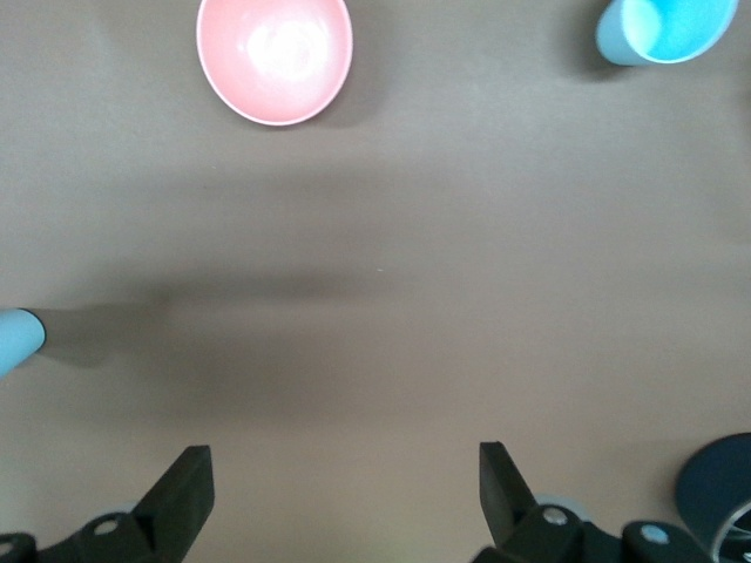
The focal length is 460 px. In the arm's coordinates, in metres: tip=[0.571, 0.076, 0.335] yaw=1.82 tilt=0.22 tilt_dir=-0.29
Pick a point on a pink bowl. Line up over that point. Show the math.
Pink bowl: pixel (275, 55)
Where the gripper would land: (400, 246)
Gap right in the image ≈ -0.118 m
Gap up in the image ≈ 0.185 m
Image right, in the arm's axes = (cos(yaw), sin(yaw)) = (cos(1.82), sin(1.82)) = (-0.247, 0.969)
Image up, in the arm's axes = (-sin(yaw), cos(yaw)) = (-0.969, -0.247)
Move = gap right × image right + gap up × image up = -0.118 × (-0.247, 0.969) + 0.185 × (-0.969, -0.247) = (-0.150, -0.160) m
New position = tip + move = (0.571, 0.076) + (-0.150, -0.160) = (0.421, -0.084) m
Distance to move = √((-0.150)² + (-0.160)²) = 0.219 m
Lined up before the move (within 0.02 m)? 0.219 ≥ 0.02, so no
